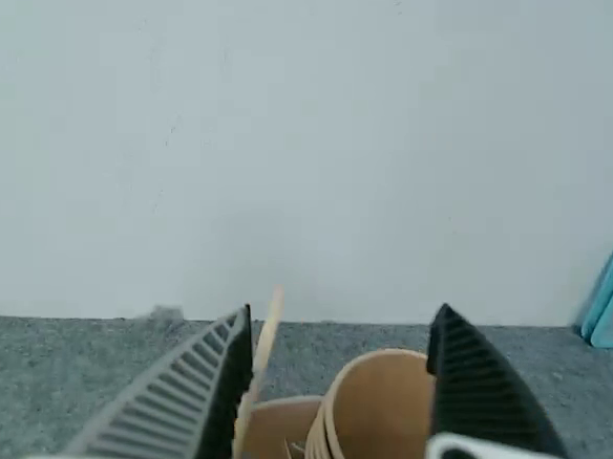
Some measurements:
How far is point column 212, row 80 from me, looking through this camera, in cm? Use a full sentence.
In camera coordinates, point column 212, row 80 has a depth of 34.3 centimeters.

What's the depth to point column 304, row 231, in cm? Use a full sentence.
The estimated depth of point column 304, row 231 from the camera is 44.0 centimeters.

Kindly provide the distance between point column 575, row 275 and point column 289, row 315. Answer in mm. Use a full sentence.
Point column 575, row 275 and point column 289, row 315 sit about 325 millimeters from each other.

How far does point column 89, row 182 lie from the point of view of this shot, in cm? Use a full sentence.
Looking through the camera, point column 89, row 182 is about 37.5 centimeters away.

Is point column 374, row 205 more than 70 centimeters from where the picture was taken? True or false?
false

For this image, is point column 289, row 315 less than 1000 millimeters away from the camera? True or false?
true

